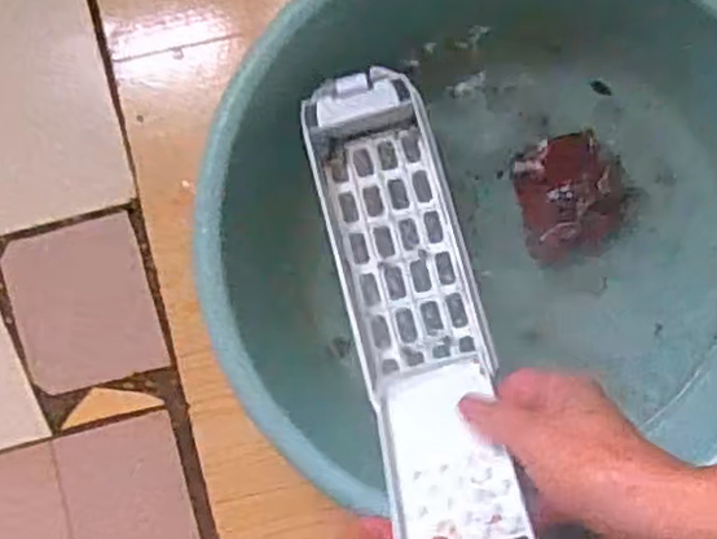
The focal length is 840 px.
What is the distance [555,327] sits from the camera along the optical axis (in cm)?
52.4

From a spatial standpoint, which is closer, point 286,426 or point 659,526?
point 659,526

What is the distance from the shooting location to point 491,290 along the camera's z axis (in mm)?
530

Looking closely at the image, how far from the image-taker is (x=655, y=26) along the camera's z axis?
20.03 inches

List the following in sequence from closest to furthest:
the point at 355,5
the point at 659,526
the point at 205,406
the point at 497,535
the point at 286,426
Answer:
the point at 659,526, the point at 497,535, the point at 286,426, the point at 355,5, the point at 205,406

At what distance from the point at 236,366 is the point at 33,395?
20.1 cm

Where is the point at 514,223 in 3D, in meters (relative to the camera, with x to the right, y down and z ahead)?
(0.100, -0.030, 0.529)

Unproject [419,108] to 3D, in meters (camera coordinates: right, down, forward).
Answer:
(0.036, -0.089, 0.475)

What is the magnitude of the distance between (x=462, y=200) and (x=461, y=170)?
0.061 ft

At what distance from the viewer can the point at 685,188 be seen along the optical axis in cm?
51.3

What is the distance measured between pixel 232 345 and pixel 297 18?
0.576 ft

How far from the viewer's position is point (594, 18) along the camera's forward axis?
515 mm

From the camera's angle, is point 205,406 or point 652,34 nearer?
point 652,34

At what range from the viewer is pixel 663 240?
1.699 feet

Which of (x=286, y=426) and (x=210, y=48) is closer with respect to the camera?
(x=286, y=426)

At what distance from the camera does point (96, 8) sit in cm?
61.0

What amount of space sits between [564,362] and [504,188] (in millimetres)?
117

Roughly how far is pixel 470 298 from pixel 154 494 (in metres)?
0.265

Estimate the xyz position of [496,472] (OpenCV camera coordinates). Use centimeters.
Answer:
(6.4, 9.5, 38.4)

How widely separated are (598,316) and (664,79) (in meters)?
0.155

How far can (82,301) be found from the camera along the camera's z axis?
595 millimetres

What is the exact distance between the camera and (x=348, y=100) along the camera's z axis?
0.482 meters

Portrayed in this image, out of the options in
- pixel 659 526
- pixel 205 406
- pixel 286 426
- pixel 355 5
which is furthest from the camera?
pixel 205 406
